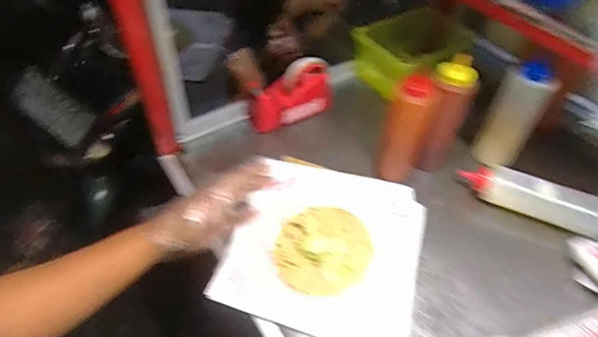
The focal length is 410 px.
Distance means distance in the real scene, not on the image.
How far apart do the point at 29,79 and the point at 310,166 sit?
37.88 inches

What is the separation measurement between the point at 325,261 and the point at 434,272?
0.155 metres

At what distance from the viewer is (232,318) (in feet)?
3.390

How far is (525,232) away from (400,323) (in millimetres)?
263

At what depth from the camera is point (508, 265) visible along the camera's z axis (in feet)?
1.923

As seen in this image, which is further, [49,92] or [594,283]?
[49,92]

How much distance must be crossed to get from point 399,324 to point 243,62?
98.8 cm

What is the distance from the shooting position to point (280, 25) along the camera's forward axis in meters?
1.640

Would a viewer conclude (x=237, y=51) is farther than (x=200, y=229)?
Yes

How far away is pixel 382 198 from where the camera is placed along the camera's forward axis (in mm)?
659

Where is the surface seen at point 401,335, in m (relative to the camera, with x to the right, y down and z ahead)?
(0.128, 0.208, 0.508)

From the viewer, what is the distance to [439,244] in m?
0.606

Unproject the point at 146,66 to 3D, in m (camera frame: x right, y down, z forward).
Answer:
(-0.232, -0.155, 0.620)

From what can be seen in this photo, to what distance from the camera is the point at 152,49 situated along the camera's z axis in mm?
607

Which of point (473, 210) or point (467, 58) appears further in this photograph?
point (473, 210)

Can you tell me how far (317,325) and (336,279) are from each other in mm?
67

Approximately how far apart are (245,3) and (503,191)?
3.029ft

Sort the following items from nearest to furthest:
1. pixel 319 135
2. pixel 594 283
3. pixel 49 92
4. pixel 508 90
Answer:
1. pixel 594 283
2. pixel 508 90
3. pixel 319 135
4. pixel 49 92

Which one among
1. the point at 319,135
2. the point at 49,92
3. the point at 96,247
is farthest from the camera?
the point at 49,92

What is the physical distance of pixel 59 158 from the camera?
123.6 cm

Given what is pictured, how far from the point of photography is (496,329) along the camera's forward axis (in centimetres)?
52.0

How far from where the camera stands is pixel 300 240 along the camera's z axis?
23.43 inches

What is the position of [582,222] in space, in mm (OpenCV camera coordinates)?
(408, 78, 585)
